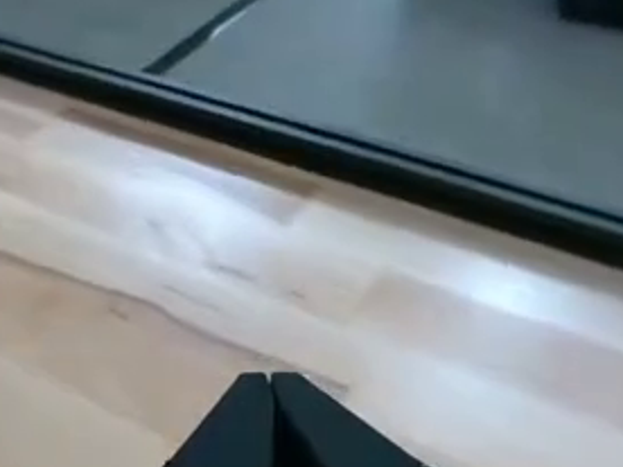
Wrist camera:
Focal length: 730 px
Does the spot at (351, 204) lie beyond 950 mm of the camera? Answer: No
Find the depth of the spot at (267, 409). Measure in mm. Answer: 89 mm
I need to know: is the spot at (253, 283) nearer the camera than the spot at (46, 104) is? Answer: Yes
what is distance of the spot at (5, 14) to the camera
Measure in mm. Answer: 2441 mm
The spot at (504, 332) is it farther from camera than the spot at (127, 59)? Answer: No
How much is the distance from the spot at (351, 204) to the spot at (267, 409)? Measure in mm. Answer: 308 mm
